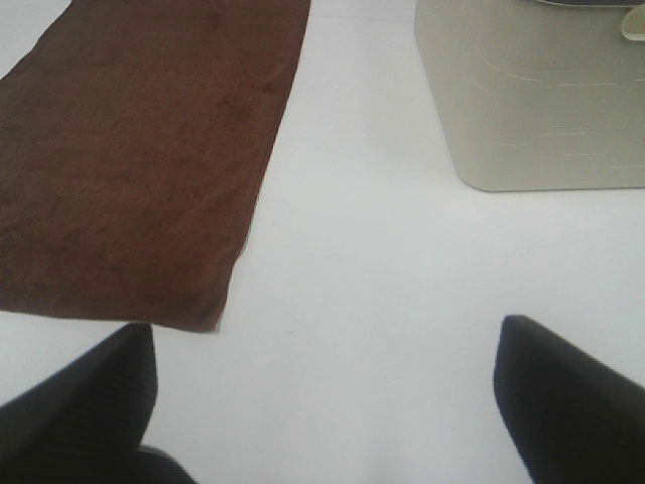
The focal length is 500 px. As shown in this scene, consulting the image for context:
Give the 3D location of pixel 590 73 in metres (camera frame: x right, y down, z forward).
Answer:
(0.184, -0.105, 0.351)

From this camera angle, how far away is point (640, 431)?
72 millimetres

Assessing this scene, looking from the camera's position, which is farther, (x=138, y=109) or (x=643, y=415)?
(x=138, y=109)

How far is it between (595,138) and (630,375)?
182 millimetres

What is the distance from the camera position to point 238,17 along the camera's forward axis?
645 millimetres

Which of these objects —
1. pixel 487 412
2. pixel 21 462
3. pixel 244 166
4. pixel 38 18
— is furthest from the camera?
pixel 38 18

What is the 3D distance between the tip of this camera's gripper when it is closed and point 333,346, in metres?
0.261

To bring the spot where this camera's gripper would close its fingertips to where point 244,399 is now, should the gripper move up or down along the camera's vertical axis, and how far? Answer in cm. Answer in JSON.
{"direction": "down", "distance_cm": 9.0}

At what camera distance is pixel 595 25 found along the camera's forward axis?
1.047 ft

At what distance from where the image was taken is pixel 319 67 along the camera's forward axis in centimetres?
58.8

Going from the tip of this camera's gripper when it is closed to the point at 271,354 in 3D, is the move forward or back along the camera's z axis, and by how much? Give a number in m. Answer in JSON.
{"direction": "forward", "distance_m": 0.250}

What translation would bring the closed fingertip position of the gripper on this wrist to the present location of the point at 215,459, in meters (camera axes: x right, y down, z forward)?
(-0.069, 0.119, 0.206)

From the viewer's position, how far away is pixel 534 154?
42.2 centimetres

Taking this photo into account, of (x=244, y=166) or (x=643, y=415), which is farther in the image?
(x=244, y=166)

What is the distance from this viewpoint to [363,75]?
0.578 m

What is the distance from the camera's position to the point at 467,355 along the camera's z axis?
0.371 metres

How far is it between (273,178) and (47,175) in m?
0.208

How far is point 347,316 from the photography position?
0.390 m

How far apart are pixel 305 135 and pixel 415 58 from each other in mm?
184

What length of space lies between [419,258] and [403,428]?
5.48 inches

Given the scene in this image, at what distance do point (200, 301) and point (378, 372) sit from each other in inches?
5.78

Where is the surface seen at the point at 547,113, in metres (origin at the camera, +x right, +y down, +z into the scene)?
(0.169, -0.084, 0.383)

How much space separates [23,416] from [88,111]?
0.512 meters

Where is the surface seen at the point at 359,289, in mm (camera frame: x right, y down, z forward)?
(29, 52, 404)

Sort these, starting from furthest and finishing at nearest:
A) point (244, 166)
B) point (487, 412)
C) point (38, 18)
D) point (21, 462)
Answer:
point (38, 18)
point (244, 166)
point (487, 412)
point (21, 462)

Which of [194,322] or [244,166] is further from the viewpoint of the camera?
[244,166]

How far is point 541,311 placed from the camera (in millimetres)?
394
